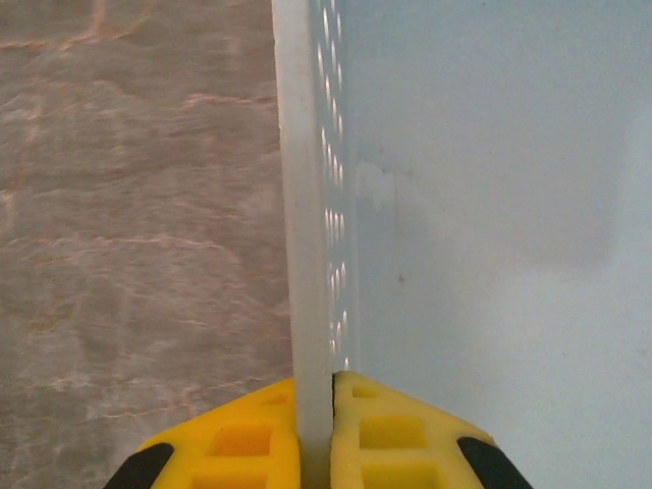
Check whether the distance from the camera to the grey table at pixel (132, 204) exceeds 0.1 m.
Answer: Yes.
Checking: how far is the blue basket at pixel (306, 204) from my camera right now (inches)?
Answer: Roughly 2.5 in.
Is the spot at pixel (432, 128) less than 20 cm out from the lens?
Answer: Yes.
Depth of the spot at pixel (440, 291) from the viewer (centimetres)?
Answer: Roughly 14.2 cm.
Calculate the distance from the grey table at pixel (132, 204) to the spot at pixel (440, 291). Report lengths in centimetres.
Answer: Roughly 12.2 cm.
